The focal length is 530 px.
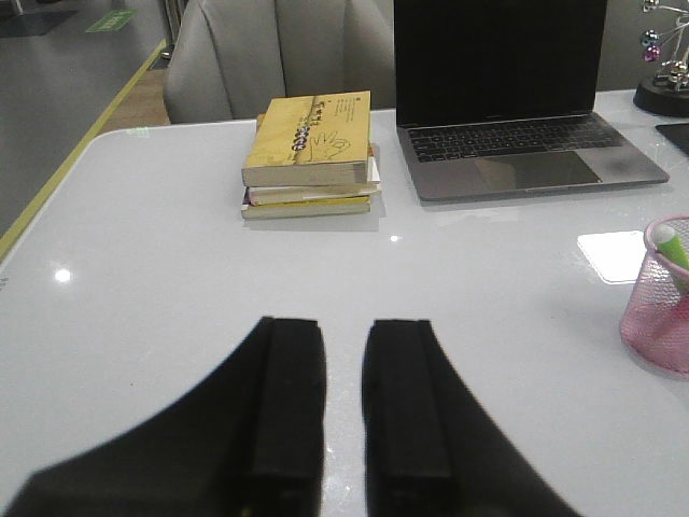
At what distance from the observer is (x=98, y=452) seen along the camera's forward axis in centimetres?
6.5

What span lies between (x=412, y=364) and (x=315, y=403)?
2.0 centimetres

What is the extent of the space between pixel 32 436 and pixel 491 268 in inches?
16.65

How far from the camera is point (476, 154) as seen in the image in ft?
2.333

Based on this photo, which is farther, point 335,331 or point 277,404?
point 335,331

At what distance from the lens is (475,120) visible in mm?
797

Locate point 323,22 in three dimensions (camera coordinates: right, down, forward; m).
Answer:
(-0.044, -0.423, 1.057)

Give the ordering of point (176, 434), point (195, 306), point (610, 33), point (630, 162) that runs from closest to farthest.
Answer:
point (176, 434) → point (195, 306) → point (630, 162) → point (610, 33)

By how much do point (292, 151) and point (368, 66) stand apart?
496mm

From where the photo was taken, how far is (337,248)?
1.883 feet

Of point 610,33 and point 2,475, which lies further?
point 610,33

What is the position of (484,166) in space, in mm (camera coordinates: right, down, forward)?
(180, -88, 683)

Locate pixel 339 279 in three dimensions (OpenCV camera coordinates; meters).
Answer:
(-0.006, 0.045, 0.533)

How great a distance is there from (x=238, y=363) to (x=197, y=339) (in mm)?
404

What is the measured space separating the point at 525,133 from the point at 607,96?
0.224 meters

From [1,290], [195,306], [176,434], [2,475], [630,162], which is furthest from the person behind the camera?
[630,162]

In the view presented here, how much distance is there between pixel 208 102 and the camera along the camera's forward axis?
103.9 centimetres

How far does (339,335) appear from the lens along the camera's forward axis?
0.470 metres

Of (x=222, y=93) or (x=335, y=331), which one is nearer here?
(x=335, y=331)

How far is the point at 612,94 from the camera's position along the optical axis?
874mm

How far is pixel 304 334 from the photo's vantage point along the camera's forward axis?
0.110 metres

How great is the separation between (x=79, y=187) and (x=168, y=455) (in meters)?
0.729

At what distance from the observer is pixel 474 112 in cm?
79.3
